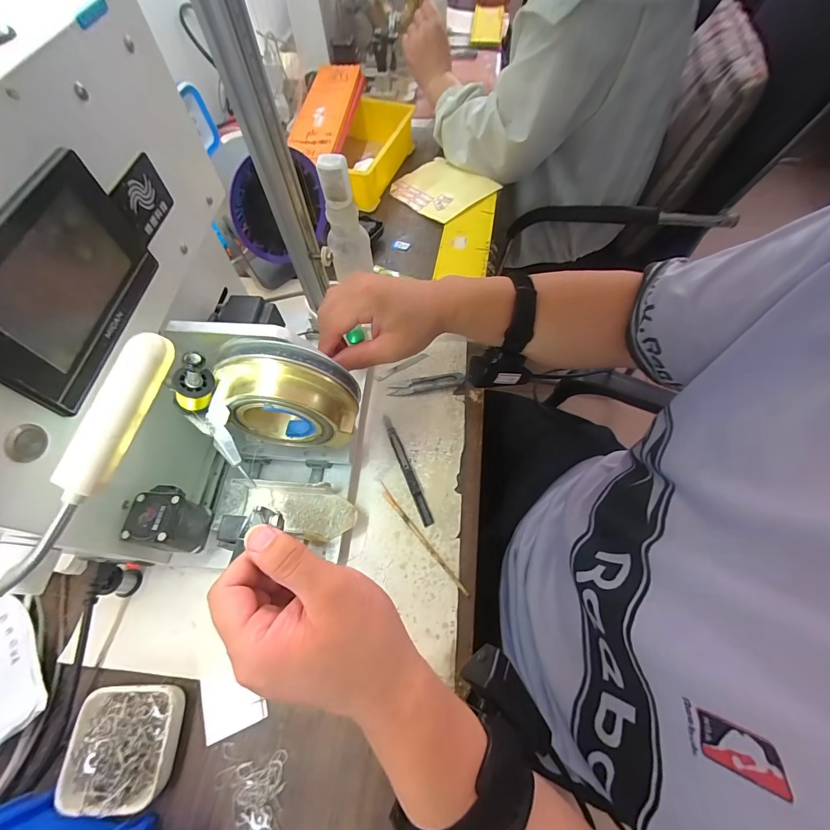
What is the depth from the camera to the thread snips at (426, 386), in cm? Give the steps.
Opposite edges: (387, 389), (465, 381)
Real span across the view ≈ 10.4 cm
Apparent span = √((465 - 387)² + (389 - 381)²) = 78 px
Focal length ≈ 370 px
Distance from the camera = focal length · real span / apparent span = 370 · 10.4 / 78 = 49.3 cm
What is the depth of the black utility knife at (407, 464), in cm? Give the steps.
Opposite edges: (385, 416), (430, 526)
Real span across the view ≈ 14.2 cm
Apparent span = √((430 - 385)² + (526 - 416)²) = 119 px
Distance from the camera = focal length · real span / apparent span = 370 · 14.2 / 119 = 44.2 cm
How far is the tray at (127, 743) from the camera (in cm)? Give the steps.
Opposite edges: (119, 685), (119, 817)
Real span across the view ≈ 11.2 cm
Apparent span = 817 - 685 = 132 px
Distance from the camera = focal length · real span / apparent span = 370 · 11.2 / 132 = 31.4 cm
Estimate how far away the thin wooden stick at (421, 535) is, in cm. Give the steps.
Opposite edges: (379, 485), (467, 595)
Real span across the view ≈ 15.5 cm
Apparent span = √((467 - 379)² + (595 - 485)²) = 141 px
Distance from the camera = focal length · real span / apparent span = 370 · 15.5 / 141 = 40.7 cm
